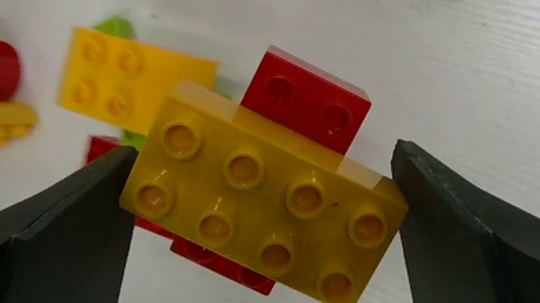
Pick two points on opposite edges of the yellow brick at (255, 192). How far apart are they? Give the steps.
Real size ≈ 6.0 cm
Opposite edges: (148, 140), (382, 254)
Apparent size = √((382 - 148)² + (254 - 140)²) = 260 px
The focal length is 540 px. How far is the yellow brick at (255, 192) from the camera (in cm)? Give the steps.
Depth = focal length × real size / apparent size = 540 × 6.0 / 260 = 12.5 cm
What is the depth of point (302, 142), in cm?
13.3
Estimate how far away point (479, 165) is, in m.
0.228
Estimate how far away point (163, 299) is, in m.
0.272
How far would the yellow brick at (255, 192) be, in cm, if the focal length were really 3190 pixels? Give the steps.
Depth = focal length × real size / apparent size = 3190 × 6.0 / 260 = 73.6 cm
